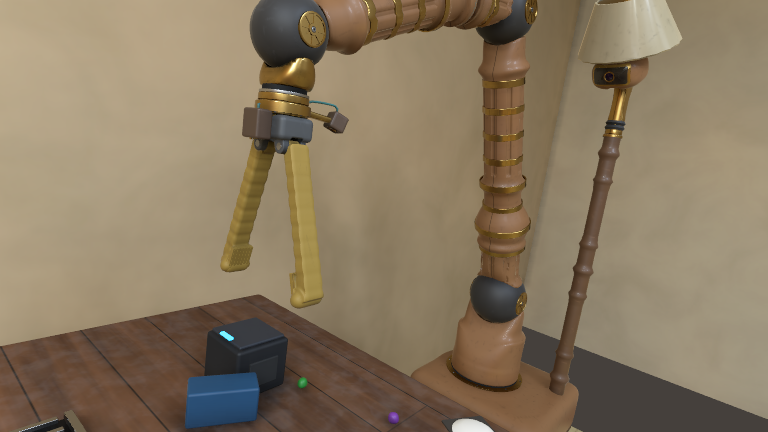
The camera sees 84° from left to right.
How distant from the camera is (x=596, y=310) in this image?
10.493 ft

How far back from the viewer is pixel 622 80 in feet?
3.164

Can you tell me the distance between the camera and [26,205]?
953 millimetres

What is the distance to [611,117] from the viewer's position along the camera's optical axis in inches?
40.97

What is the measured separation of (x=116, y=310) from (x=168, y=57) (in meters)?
0.680

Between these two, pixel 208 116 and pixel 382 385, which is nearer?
pixel 382 385

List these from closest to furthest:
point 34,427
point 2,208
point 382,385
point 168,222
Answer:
point 34,427, point 382,385, point 2,208, point 168,222

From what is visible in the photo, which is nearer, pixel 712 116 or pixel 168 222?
pixel 168 222

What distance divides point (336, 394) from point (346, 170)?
1.059m

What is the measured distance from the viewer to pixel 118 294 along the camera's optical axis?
1140 millimetres

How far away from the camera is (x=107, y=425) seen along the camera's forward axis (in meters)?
0.607

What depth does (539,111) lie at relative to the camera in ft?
9.976

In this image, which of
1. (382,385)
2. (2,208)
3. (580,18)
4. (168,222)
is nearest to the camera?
(382,385)

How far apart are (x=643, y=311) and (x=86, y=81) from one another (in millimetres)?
3355

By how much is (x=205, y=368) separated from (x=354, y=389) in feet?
0.863

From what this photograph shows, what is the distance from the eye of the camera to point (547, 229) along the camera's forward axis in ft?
11.180

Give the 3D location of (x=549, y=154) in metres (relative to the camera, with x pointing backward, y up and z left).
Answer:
(-3.370, 0.482, -1.297)

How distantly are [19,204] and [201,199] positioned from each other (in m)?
0.414

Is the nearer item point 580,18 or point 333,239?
point 333,239

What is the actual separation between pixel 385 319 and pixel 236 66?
4.431 feet

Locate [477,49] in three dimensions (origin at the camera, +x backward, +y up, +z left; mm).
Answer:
(-2245, 869, -488)

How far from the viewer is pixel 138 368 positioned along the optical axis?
753mm

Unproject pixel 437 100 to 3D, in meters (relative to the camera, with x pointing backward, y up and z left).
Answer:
(-2.066, 0.555, -0.257)
